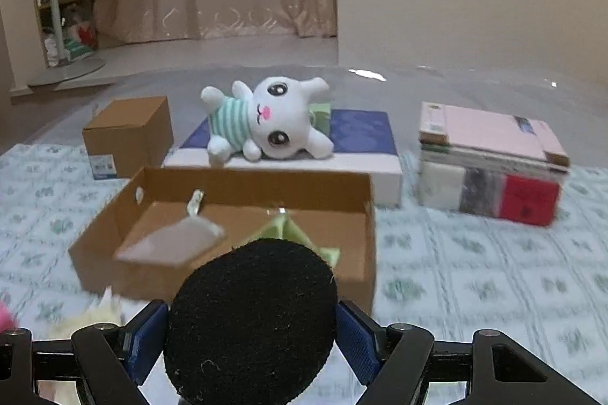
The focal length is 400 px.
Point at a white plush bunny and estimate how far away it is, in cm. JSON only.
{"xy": [269, 120], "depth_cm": 55.5}
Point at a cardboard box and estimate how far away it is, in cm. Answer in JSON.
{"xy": [331, 205], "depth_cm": 55.5}
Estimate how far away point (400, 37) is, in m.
1.211
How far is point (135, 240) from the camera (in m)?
0.542
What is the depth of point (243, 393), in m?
0.114
